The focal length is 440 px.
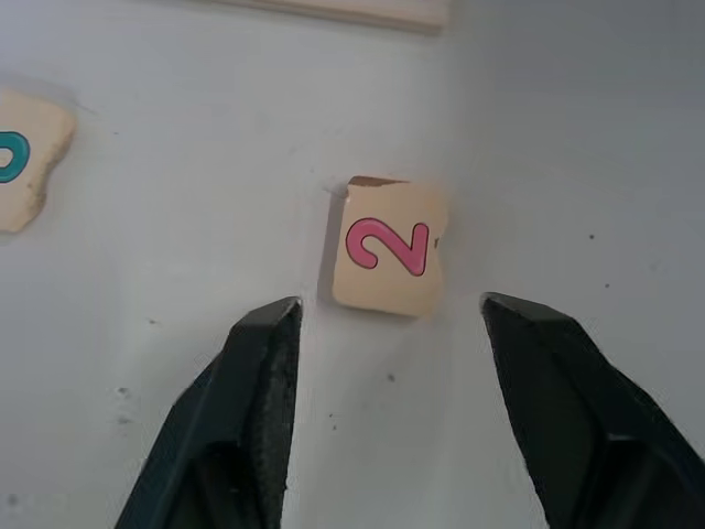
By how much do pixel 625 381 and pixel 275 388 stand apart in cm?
5.4

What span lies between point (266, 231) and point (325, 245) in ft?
0.051

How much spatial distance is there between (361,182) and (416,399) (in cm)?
5.6

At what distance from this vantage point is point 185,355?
4.09 inches

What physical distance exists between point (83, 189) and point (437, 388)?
0.103m

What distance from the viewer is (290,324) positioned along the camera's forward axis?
8.3 cm

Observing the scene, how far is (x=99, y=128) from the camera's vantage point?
114mm

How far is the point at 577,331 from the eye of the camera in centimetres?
7.3

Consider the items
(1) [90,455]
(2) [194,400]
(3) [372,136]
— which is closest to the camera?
(2) [194,400]

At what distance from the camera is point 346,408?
0.341 feet

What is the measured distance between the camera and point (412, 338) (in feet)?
0.358

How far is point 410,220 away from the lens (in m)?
0.113

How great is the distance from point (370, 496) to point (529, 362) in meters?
0.050

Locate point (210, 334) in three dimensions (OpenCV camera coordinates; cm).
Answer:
(-3.4, 1.7, 10.5)

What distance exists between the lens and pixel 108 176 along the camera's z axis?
11.2 cm

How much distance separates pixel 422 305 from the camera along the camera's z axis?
0.109 m

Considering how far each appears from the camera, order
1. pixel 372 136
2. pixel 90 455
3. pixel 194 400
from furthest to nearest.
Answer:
pixel 372 136 → pixel 90 455 → pixel 194 400

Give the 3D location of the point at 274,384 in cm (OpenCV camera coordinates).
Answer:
(-1.2, 1.9, 6.9)

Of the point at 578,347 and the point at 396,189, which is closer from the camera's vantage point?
the point at 578,347

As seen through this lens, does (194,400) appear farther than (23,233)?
No

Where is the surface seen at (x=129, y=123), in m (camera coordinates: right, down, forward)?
(-0.060, -0.037, 0.115)

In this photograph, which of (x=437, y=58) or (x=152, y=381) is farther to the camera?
(x=437, y=58)
